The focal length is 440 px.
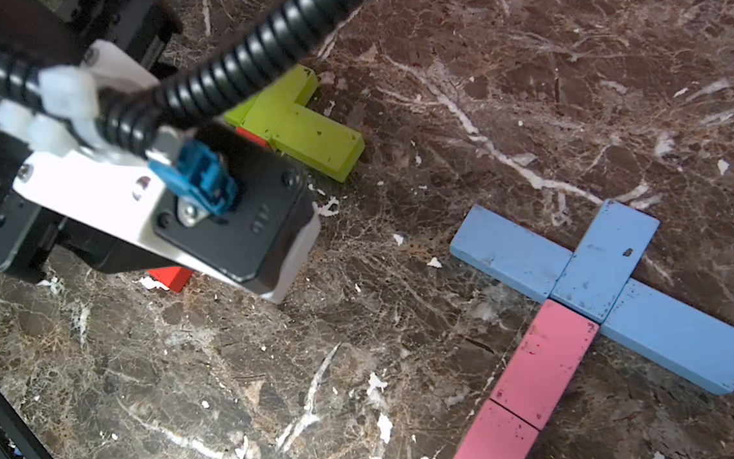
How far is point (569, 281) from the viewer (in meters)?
0.249

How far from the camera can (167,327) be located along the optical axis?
11.63 inches

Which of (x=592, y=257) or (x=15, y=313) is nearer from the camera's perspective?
(x=592, y=257)

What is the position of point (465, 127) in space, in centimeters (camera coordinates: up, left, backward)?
(6.1, -6.4, -31.4)

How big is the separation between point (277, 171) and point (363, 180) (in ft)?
0.670

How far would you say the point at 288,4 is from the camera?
8.3 centimetres

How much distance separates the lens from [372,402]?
0.254 meters

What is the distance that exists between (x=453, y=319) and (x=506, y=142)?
0.377 feet

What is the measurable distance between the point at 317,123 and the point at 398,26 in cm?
10.0

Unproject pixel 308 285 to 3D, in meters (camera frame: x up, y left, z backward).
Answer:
(-0.036, 0.040, -0.290)

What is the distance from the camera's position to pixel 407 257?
285 mm

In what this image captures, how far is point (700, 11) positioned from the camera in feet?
1.033

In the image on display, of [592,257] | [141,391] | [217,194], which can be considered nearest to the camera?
[217,194]

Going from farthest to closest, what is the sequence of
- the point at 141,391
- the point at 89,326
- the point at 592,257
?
the point at 89,326
the point at 141,391
the point at 592,257

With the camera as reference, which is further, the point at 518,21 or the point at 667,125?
the point at 518,21

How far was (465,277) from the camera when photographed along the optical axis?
0.275 meters

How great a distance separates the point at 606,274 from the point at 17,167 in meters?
0.271

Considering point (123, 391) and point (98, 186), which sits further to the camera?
point (123, 391)

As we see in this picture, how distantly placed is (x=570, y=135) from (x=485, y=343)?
13.4 centimetres

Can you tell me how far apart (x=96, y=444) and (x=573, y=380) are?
0.310m

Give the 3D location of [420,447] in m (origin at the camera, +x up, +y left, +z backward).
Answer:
(-0.117, -0.030, -0.240)

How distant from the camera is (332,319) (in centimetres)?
27.8

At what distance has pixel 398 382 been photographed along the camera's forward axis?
10.09 inches
